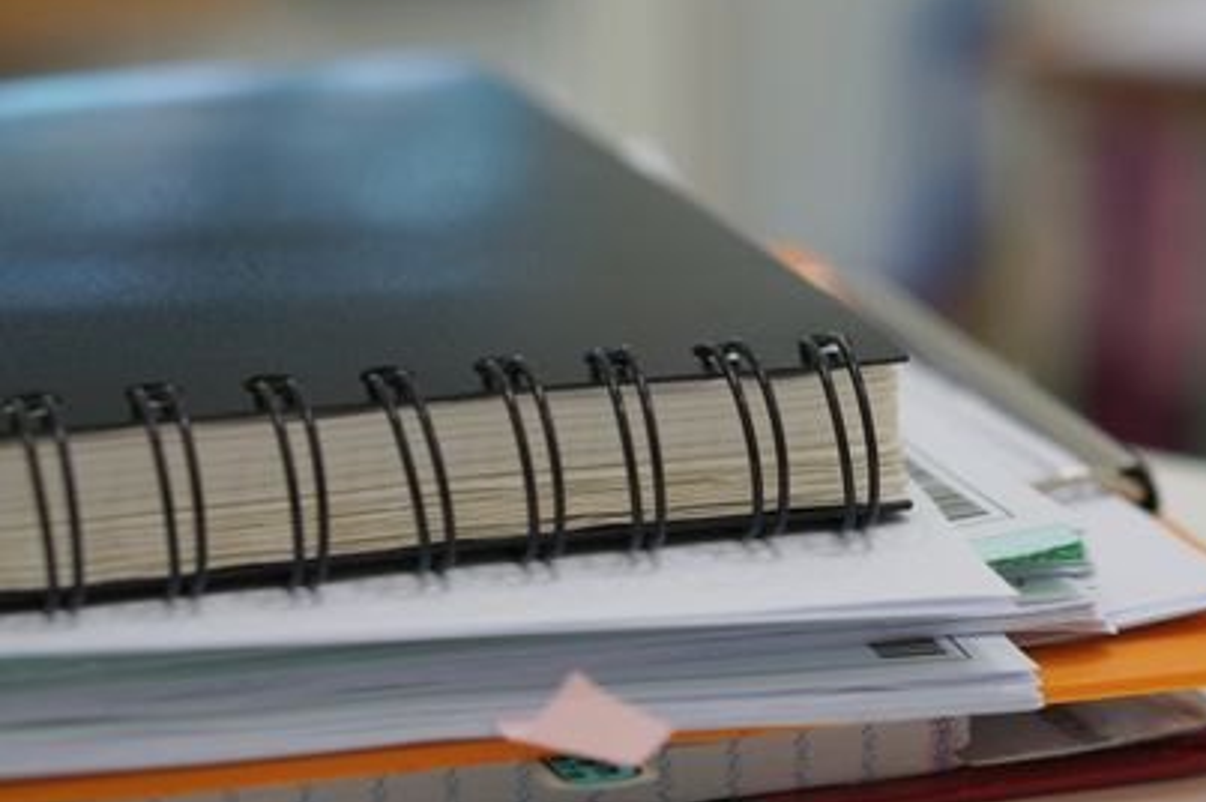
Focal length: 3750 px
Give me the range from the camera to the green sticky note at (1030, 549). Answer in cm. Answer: 38.6 centimetres.
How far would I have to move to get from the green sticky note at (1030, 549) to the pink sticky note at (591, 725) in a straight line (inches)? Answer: 2.1 inches.
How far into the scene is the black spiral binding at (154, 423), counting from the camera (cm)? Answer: 35.8 centimetres.
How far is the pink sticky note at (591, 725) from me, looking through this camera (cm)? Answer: 35.9 centimetres.
